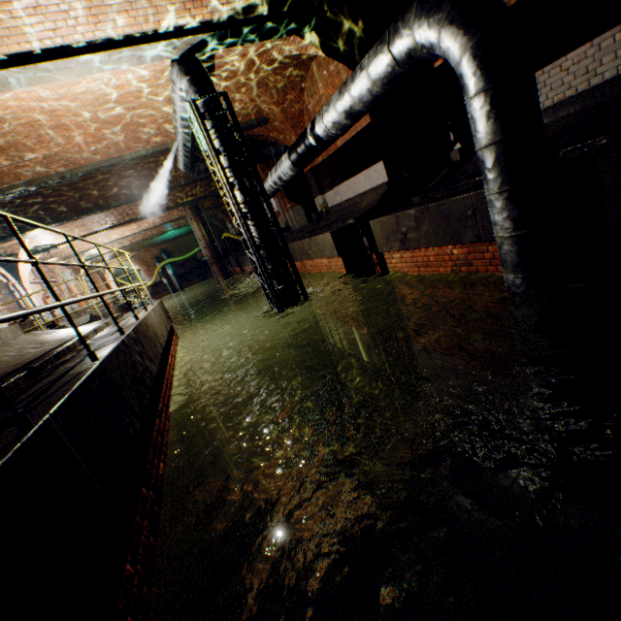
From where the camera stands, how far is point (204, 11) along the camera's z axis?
555 centimetres

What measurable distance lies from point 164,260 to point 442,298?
121 ft

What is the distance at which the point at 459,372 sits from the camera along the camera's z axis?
610 cm

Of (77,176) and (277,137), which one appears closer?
(77,176)

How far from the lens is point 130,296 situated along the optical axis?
36.8m

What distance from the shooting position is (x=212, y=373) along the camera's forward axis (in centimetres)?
1794

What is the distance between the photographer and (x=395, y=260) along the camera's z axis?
6.35m

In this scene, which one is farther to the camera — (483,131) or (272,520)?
(272,520)

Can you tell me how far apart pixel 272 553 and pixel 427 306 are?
4.95 metres

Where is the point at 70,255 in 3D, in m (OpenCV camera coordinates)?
(-16.82, -3.84, 21.75)

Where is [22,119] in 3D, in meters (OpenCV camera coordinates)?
(-6.39, -4.24, 6.90)

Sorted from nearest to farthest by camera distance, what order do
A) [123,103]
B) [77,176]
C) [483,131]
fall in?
[483,131] < [123,103] < [77,176]

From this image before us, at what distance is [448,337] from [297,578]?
4805 mm

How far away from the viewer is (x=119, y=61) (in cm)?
564

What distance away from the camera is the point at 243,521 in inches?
213

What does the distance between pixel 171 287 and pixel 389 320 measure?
1288 inches

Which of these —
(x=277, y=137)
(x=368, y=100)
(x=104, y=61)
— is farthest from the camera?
(x=277, y=137)

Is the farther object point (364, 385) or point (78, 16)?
point (364, 385)

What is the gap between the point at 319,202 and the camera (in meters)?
12.6

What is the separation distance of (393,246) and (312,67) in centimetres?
731

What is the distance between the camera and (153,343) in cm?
499

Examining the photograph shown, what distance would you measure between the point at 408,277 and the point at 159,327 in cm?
499

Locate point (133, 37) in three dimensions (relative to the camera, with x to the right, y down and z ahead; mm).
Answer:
(-3092, -4770, 5422)
